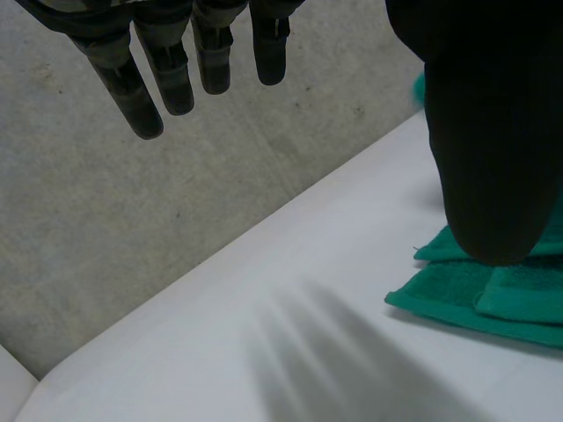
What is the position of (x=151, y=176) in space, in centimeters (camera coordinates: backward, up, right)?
(-62.1, 6.8, -23.5)

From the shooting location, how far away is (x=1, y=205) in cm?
56.1

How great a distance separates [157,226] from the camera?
2.079ft

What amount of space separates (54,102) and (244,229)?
38.9 centimetres

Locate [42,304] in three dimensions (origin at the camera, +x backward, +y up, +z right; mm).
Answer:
(-596, -158, -418)

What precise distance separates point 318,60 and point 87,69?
1.367ft

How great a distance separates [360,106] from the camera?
2.362 ft

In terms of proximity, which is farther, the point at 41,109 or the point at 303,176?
the point at 303,176

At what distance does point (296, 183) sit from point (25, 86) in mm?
488

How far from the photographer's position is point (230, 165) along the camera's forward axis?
2.159 ft

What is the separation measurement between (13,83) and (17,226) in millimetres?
230

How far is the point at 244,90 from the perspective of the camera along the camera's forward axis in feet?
2.128

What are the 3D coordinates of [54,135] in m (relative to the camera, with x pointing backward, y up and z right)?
(-0.569, 0.130, -0.378)

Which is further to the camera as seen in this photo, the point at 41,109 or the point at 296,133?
the point at 296,133

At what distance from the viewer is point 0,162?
55.3cm

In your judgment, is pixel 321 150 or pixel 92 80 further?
pixel 321 150

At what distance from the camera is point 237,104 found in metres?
0.648

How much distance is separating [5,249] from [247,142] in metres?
0.450

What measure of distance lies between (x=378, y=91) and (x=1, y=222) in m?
0.740

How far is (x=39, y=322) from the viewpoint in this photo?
598 mm

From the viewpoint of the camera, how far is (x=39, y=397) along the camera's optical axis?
522 millimetres
